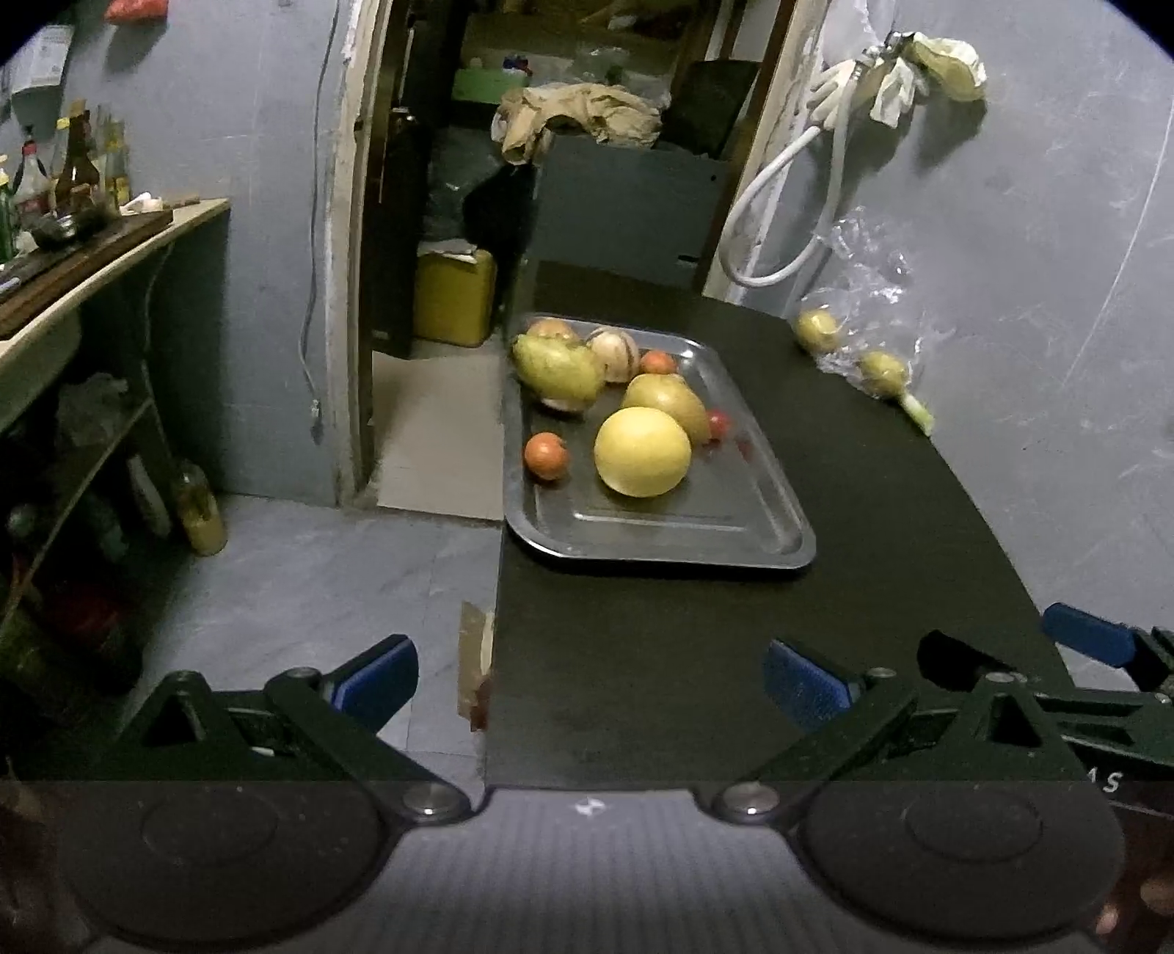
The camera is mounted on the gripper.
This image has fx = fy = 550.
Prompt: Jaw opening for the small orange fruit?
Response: 2.9 cm

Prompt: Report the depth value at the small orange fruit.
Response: 33.5 cm

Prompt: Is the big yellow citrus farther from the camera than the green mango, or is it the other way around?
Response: the green mango

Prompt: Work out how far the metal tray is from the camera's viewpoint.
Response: 35.1 cm

